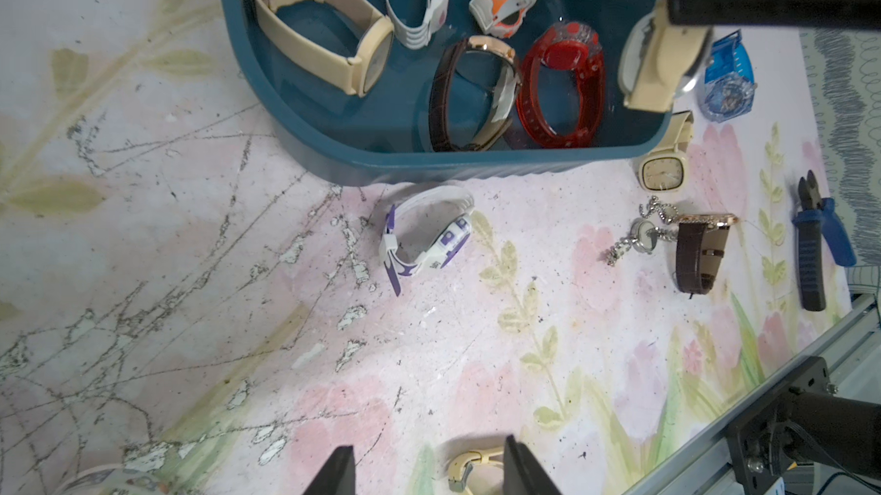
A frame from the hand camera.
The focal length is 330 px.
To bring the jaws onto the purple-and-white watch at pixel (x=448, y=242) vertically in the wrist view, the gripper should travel 25 mm up.
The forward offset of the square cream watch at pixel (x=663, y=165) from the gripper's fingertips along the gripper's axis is 216 mm.
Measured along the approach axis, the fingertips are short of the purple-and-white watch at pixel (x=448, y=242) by 103 mm.
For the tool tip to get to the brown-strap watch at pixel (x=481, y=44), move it 28 mm right, 115 mm up and 154 mm forward.
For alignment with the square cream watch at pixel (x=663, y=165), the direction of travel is right.
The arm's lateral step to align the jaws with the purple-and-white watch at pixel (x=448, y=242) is 10 mm right.
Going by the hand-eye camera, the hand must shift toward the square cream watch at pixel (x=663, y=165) up.
